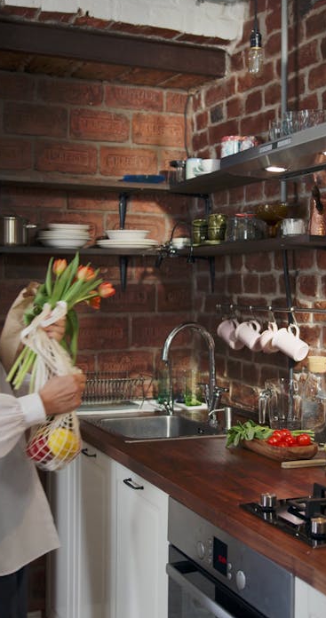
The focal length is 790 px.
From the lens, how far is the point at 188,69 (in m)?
3.22

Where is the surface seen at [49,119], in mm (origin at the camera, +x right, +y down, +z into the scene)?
(-477, -795, 3320)

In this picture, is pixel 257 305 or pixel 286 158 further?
pixel 257 305

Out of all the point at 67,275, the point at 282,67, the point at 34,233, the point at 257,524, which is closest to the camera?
the point at 257,524

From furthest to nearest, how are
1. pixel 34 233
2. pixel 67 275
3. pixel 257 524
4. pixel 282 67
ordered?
pixel 34 233, pixel 282 67, pixel 67 275, pixel 257 524

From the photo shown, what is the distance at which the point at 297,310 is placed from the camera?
2756 mm

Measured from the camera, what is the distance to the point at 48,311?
80.9 inches

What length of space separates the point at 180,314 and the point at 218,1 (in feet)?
4.41

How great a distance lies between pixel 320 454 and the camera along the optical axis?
2421mm

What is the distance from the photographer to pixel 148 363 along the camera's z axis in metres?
3.54

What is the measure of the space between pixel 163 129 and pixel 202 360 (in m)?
1.05

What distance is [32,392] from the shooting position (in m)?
2.06

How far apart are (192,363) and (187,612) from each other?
1692 mm

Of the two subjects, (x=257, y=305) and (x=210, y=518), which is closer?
(x=210, y=518)

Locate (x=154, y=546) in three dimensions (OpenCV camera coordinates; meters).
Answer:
(-0.02, 0.66, 2.21)

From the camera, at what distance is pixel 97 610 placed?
8.78 feet

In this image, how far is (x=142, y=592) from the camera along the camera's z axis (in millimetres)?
2299

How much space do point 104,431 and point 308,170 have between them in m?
1.13

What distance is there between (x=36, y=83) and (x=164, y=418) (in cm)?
148

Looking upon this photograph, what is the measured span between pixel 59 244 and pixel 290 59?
1.12m

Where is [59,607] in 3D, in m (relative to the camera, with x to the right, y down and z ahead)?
(-0.40, 1.16, 3.10)

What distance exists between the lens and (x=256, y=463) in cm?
230
